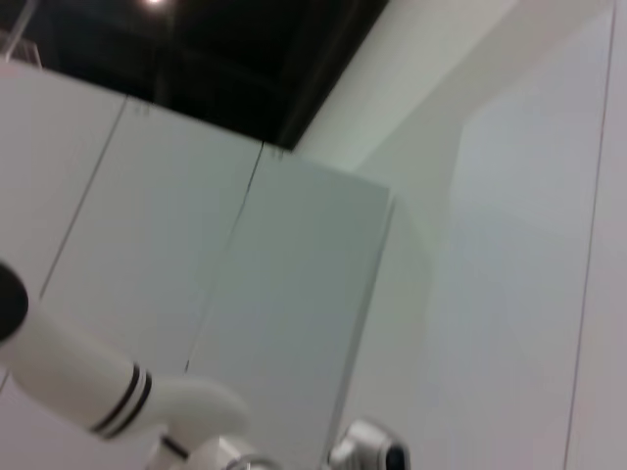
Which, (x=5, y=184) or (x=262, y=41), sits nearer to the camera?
(x=5, y=184)

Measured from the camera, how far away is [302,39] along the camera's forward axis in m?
3.407

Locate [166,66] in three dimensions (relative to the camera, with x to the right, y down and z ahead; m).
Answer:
(-0.985, -1.092, 3.815)

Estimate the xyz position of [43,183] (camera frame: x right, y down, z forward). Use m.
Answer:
(-0.516, -0.099, 1.117)

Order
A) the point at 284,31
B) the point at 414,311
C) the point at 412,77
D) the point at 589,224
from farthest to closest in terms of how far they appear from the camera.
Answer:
1. the point at 284,31
2. the point at 412,77
3. the point at 414,311
4. the point at 589,224

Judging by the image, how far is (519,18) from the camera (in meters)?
0.987

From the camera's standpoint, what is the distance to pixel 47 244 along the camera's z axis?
109.7cm

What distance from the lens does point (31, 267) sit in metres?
1.082

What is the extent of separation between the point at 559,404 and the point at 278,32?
321.0cm

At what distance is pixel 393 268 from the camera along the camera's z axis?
45.77 inches

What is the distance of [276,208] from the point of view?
1237 mm

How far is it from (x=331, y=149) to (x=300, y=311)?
3.138 feet

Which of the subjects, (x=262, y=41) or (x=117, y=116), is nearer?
(x=117, y=116)

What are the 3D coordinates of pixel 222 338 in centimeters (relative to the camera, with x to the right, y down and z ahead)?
(-18.8, 19.6, 114.7)

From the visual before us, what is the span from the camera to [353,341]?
47.88 inches

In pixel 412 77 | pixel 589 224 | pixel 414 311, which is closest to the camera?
pixel 589 224

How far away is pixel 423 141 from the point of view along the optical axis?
4.012 feet

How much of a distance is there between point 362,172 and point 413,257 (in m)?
0.545

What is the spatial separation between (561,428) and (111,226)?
33.81 inches

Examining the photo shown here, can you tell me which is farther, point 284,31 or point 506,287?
point 284,31

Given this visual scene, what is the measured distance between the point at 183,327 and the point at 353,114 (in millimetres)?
1021

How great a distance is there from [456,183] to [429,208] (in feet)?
0.291

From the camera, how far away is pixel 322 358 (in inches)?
46.80
